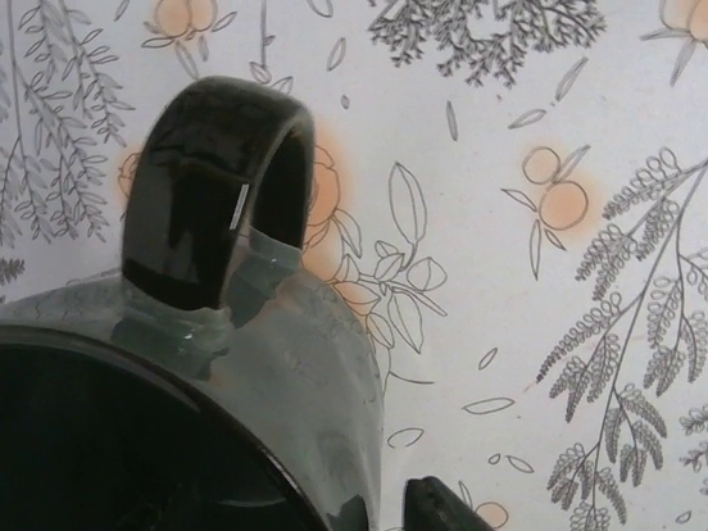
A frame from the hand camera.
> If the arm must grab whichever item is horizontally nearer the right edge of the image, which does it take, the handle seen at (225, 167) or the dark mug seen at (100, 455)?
the handle
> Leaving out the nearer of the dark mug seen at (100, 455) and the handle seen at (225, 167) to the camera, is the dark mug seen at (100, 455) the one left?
yes
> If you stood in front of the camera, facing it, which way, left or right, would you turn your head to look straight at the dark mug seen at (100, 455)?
right
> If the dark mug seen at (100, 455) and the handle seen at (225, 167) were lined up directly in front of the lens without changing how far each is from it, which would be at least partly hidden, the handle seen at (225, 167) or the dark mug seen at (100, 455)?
the dark mug
